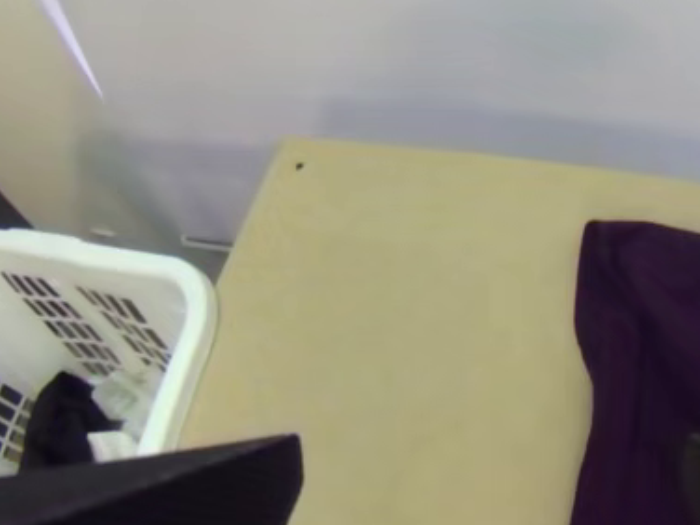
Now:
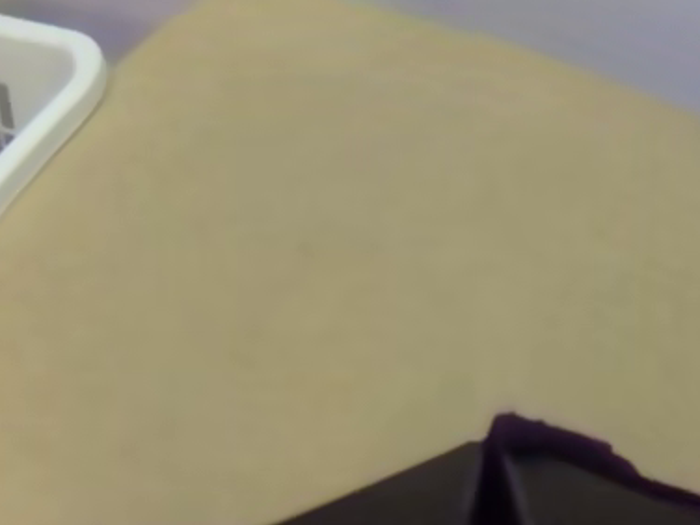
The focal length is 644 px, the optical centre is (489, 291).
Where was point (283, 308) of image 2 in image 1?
[405, 485]
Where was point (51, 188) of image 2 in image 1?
[207, 414]
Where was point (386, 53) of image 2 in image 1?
[438, 208]
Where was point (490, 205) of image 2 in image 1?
[547, 355]
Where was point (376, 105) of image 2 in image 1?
[440, 273]
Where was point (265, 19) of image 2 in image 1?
[328, 195]
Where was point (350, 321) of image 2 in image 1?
[454, 487]
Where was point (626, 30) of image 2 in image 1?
[657, 83]
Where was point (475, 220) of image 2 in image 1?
[536, 373]
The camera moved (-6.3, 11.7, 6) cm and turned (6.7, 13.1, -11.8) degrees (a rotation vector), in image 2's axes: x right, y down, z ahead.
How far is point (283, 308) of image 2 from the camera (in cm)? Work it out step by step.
Match in image 1: (405, 485)
Lens distortion: too large to triangulate
Depth by eye: about 24.0 cm
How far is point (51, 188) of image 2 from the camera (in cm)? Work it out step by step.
Match in image 1: (207, 414)
Lens distortion: too large to triangulate
Depth by eye: about 24.5 cm
